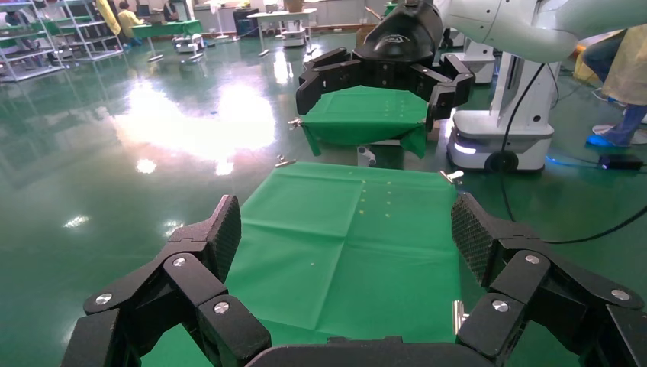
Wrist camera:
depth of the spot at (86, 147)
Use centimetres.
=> about 265.1 cm
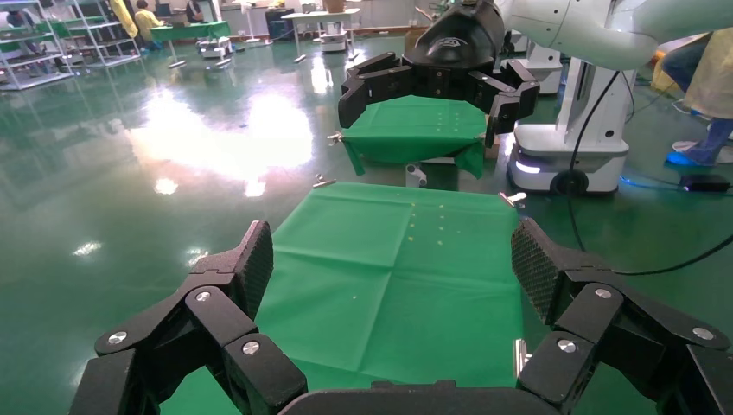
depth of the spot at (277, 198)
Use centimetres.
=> about 225.4 cm
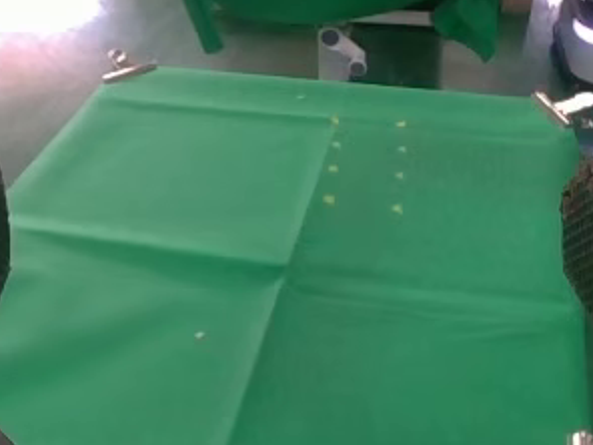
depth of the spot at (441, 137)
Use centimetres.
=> about 96.3 cm
